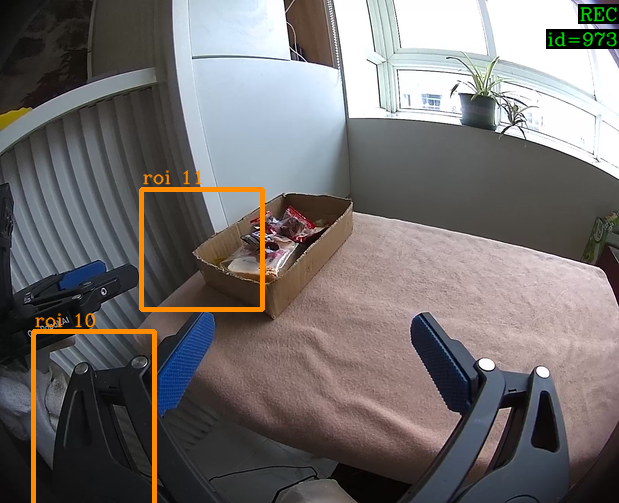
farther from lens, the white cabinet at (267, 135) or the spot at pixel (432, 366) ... white cabinet at (267, 135)
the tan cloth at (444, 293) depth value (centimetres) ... 29.1
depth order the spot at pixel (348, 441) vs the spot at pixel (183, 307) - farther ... spot at pixel (183, 307)
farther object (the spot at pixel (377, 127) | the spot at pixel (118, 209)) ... spot at pixel (377, 127)
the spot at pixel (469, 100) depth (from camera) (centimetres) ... 55.0
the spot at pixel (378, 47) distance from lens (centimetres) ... 108.6
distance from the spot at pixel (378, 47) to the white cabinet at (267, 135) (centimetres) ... 126.6
